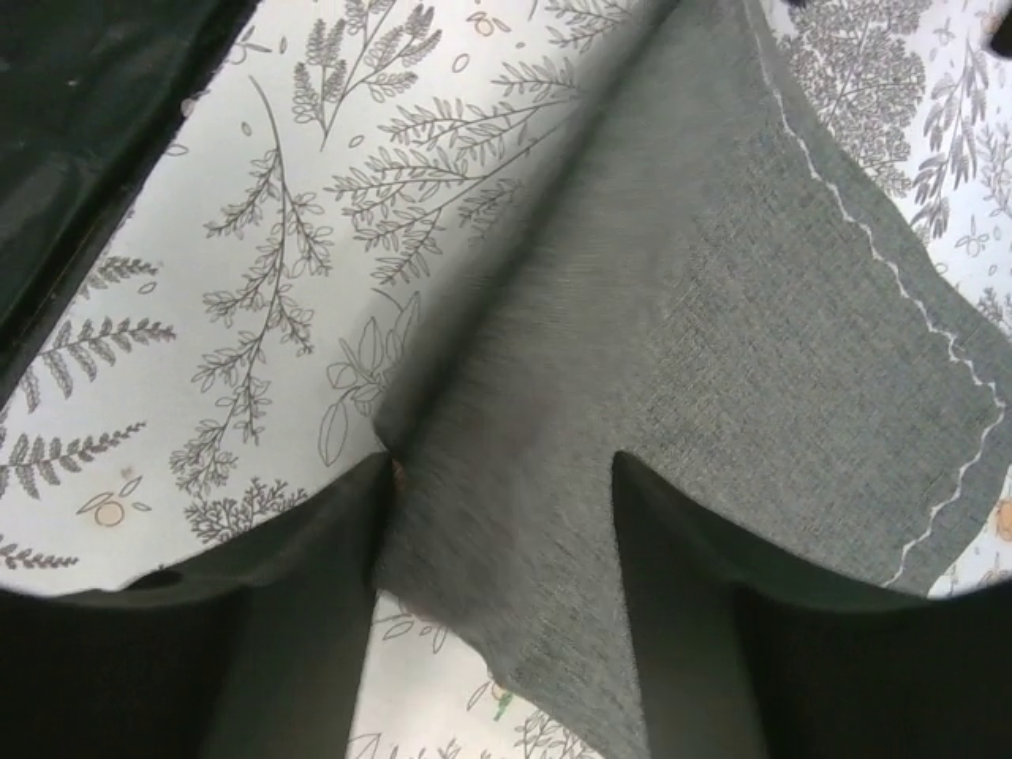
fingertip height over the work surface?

6.6 cm.

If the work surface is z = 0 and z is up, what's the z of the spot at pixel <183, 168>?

0.0 cm.

